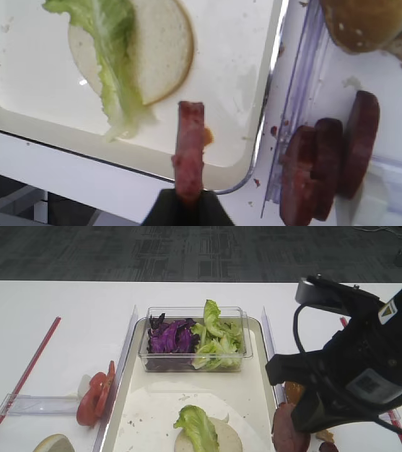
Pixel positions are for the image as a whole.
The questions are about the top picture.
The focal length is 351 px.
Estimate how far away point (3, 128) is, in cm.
29.4
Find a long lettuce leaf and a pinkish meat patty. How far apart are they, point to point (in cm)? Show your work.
Long lettuce leaf: pixel (100, 27), depth ~ 21.8 cm
Pinkish meat patty: pixel (190, 147), depth ~ 11.7 cm
Difference in the image plane ~ 8.6 cm
Depth difference = 21.8 - 11.7 = 10.1 cm
Distance = sqrt(difference in the image plane**2 + depth difference**2) = sqrt(8.6**2 + 10.1**2) = 13.3 cm
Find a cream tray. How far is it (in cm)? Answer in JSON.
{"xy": [241, 161], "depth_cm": 25.1}
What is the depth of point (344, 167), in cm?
17.8
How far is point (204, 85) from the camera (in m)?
0.247
